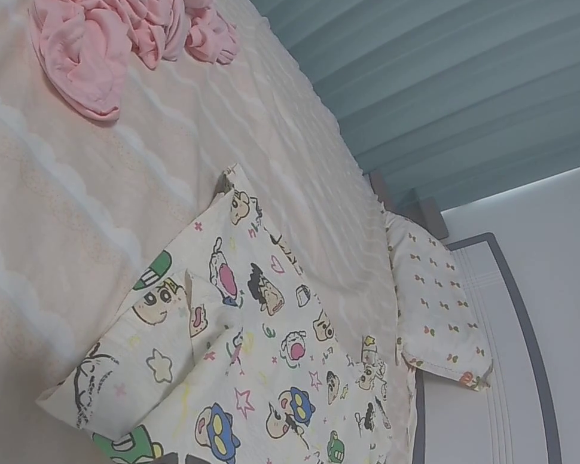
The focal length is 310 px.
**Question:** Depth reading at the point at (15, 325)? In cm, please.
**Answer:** 10.5 cm

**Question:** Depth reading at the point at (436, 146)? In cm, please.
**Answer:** 160.5 cm

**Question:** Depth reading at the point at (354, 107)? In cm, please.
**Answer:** 148.6 cm

